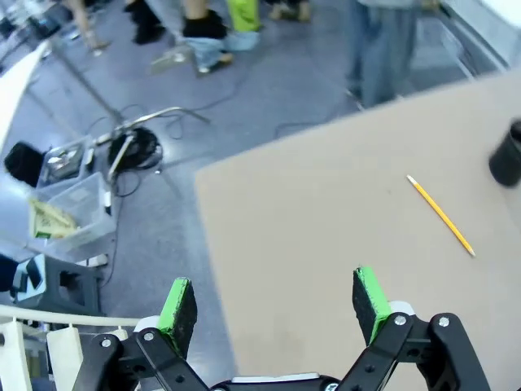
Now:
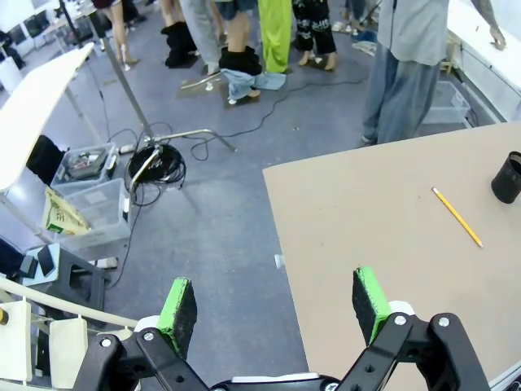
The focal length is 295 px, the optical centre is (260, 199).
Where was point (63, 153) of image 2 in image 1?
[43, 155]
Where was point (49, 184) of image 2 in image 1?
[35, 188]
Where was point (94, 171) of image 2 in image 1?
[74, 168]
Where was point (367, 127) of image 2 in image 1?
[350, 80]
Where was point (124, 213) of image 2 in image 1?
[107, 208]
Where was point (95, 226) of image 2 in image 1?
[82, 224]
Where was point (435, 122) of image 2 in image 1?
[426, 66]
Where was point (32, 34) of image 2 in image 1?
[3, 39]
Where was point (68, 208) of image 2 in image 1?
[53, 212]
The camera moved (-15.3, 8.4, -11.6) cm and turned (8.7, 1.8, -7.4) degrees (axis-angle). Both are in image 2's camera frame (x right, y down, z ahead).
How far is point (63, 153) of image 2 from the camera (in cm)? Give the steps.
Same point in image 1: (43, 155)
Lens distortion: too large to triangulate
Depth ≈ 201.7 cm
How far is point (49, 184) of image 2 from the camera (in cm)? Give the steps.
Same point in image 1: (35, 188)
Lens distortion: too large to triangulate
Depth ≈ 195.0 cm
